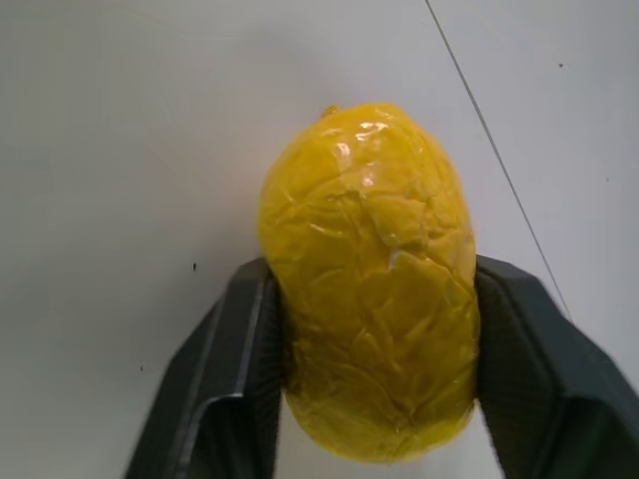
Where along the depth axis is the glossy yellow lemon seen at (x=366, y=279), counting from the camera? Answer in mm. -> 70 mm
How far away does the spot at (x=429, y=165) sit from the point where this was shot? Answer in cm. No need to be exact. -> 8 cm
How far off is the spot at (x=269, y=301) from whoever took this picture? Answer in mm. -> 72 mm
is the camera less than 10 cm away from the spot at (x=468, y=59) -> No
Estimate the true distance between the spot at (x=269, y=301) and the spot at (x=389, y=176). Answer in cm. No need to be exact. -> 3 cm
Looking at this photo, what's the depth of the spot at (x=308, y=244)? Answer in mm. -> 72 mm
